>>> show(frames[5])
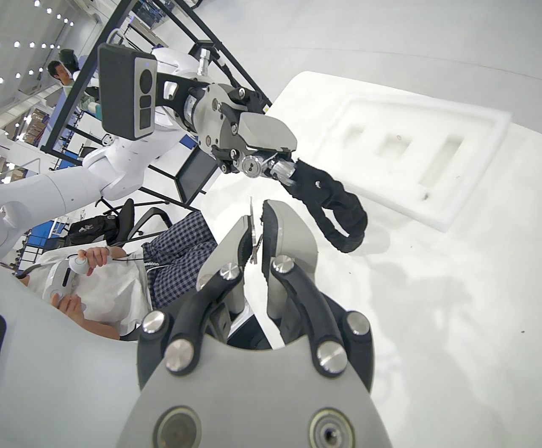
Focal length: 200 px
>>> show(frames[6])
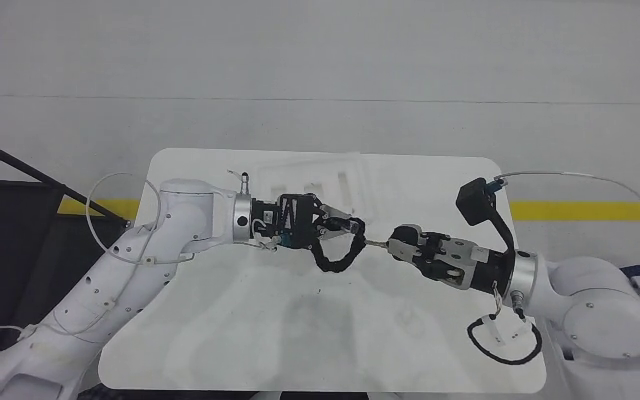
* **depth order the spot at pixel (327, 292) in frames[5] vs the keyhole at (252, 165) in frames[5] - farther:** the spot at pixel (327, 292) in frames[5]
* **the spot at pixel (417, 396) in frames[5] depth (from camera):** 26.1 cm
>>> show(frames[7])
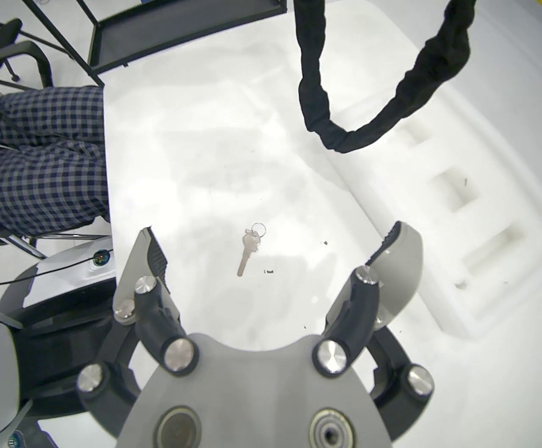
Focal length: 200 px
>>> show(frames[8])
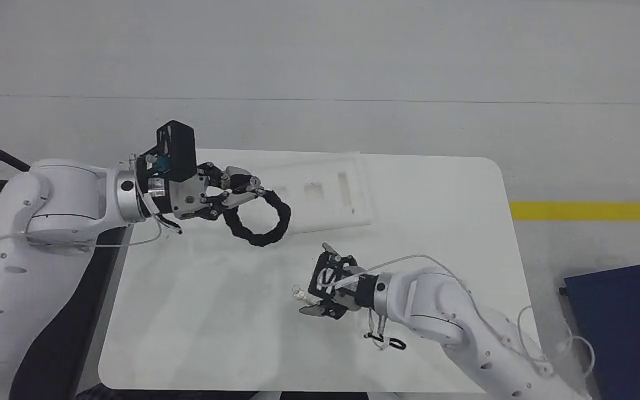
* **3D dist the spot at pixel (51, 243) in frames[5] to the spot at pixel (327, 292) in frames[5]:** 503.9 cm
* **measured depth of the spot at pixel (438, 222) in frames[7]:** 22.9 cm
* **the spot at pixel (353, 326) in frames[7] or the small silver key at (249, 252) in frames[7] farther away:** the small silver key at (249, 252) in frames[7]
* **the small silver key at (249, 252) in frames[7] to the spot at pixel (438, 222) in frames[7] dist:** 23.8 cm
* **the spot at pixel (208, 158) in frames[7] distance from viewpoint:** 32.1 cm
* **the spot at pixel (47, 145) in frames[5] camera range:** 74.2 cm
